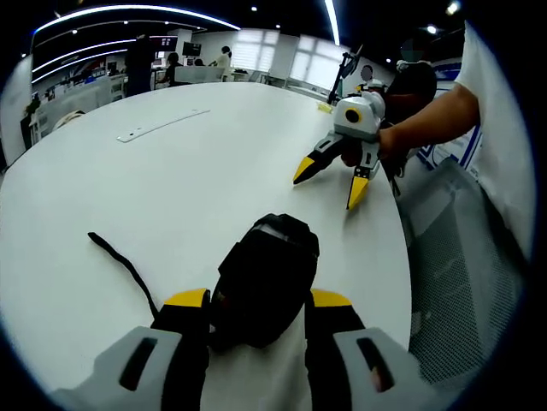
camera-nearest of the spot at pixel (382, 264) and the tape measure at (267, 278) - the tape measure at (267, 278)
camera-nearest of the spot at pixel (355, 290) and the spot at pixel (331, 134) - the spot at pixel (355, 290)
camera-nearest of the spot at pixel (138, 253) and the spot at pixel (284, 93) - the spot at pixel (138, 253)
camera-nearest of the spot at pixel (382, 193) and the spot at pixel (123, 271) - the spot at pixel (123, 271)
